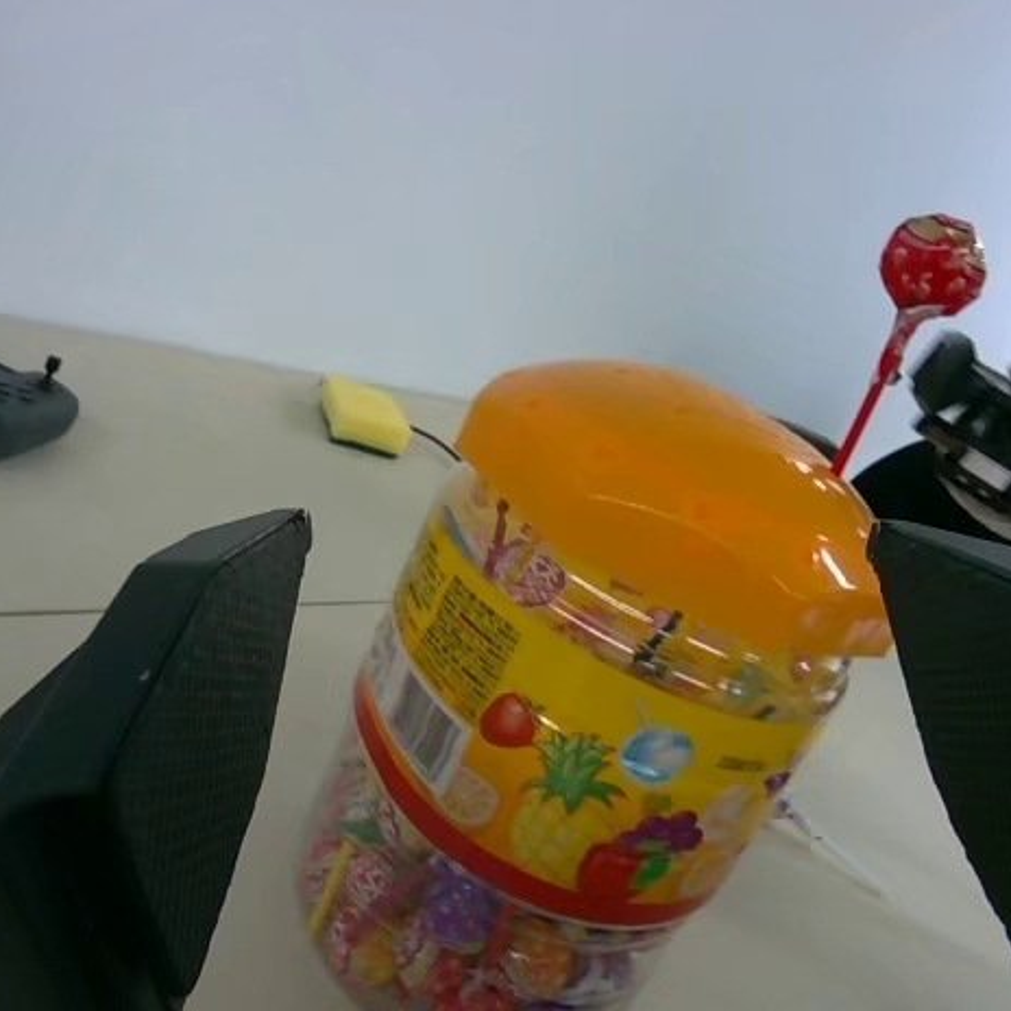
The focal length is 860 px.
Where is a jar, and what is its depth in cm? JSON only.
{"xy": [595, 728], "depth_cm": 17.3}
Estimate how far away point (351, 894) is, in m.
0.215
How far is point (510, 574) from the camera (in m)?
0.174
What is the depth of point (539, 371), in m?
0.198
